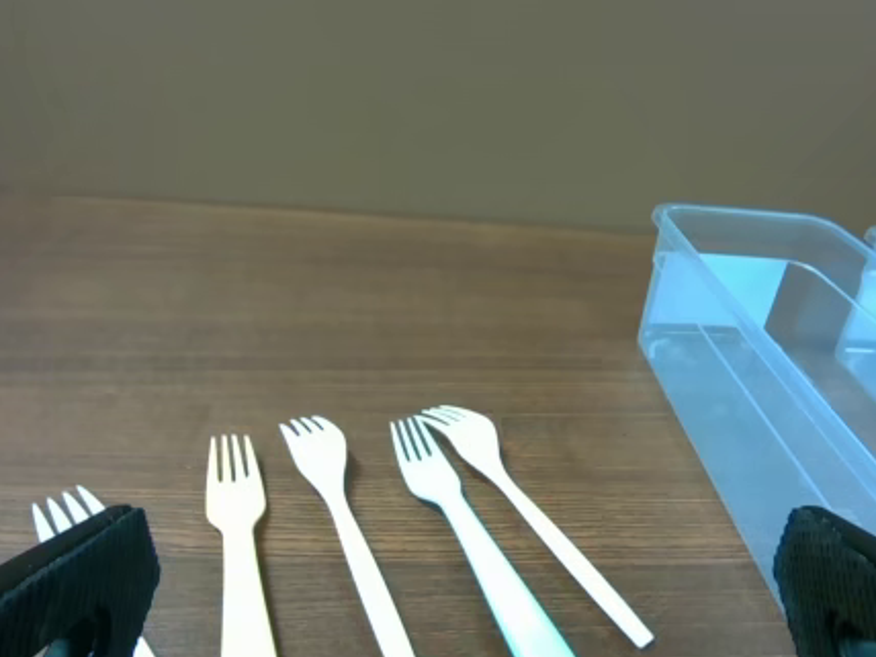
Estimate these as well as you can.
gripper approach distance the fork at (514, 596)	126 mm.
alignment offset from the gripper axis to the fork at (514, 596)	Right by 18 mm, down by 160 mm.
